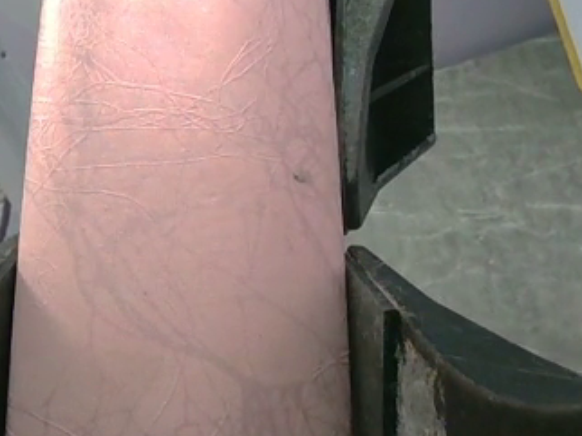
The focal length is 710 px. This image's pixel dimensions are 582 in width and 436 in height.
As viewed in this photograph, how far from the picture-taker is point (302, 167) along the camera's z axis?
0.13m

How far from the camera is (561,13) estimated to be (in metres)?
0.60

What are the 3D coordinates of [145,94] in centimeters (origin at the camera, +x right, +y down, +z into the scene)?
(-2.6, -2.2, 12.5)

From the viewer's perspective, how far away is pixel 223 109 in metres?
0.13

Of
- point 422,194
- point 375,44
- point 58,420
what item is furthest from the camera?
point 422,194

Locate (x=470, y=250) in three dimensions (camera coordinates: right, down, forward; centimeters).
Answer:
(13.7, 2.4, 56.8)

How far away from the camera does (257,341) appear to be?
12.0 centimetres

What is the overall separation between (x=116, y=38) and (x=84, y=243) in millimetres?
39

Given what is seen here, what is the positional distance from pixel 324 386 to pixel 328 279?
1.9 centimetres

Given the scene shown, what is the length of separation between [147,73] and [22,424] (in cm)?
6.4

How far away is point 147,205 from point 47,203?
0.02m

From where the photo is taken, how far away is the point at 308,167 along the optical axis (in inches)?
5.35

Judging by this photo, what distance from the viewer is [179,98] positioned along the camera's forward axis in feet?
0.41

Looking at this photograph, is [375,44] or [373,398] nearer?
[373,398]

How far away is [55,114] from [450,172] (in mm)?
541

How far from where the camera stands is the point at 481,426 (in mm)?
76

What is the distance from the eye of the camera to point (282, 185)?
13.0 cm

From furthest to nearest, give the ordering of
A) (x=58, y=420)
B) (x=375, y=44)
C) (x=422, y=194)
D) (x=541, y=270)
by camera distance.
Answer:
(x=422, y=194), (x=541, y=270), (x=375, y=44), (x=58, y=420)

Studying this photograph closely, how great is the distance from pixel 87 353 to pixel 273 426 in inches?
1.28

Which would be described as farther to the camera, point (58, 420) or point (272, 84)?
point (272, 84)

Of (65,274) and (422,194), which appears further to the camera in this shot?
(422,194)

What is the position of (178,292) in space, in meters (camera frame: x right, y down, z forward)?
(-0.019, 0.012, 0.117)

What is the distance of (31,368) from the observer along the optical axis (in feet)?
0.39
